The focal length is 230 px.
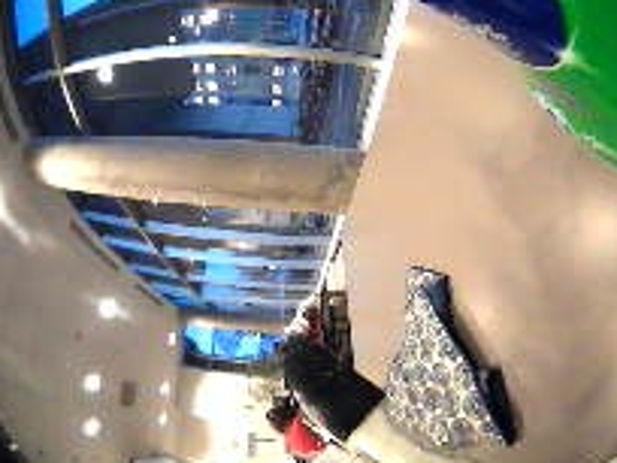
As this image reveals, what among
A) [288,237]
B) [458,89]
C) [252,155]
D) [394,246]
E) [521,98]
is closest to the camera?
[521,98]

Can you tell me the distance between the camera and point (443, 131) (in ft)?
1.015

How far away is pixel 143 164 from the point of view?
5.253 feet

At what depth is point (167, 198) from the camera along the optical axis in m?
1.807

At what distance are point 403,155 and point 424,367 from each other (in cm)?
40.9

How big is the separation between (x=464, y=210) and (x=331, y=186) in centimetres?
148.3

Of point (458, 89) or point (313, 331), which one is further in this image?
point (313, 331)

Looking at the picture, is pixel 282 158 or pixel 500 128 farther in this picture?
pixel 282 158

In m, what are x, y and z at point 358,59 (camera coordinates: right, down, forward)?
(0.366, -1.297, 1.393)

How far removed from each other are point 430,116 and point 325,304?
5.443 feet

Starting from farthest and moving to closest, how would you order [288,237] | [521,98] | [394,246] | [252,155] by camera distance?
[288,237] > [252,155] > [394,246] > [521,98]

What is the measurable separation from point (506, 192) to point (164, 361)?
23.194ft

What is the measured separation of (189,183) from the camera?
167.4cm

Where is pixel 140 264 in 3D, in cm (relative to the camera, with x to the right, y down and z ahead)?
(-384.2, 93.4, 470.7)

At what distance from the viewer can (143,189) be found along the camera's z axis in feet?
5.629

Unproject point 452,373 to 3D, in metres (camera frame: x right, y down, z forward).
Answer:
(0.170, 0.189, 0.236)

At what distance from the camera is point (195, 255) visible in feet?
13.921

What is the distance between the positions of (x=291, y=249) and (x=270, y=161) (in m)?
2.779

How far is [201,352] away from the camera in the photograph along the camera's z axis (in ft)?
20.181

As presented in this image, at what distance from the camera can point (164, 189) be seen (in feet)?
5.611

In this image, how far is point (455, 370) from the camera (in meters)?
0.232

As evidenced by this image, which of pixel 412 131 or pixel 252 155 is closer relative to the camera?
pixel 412 131

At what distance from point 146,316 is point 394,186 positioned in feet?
20.489
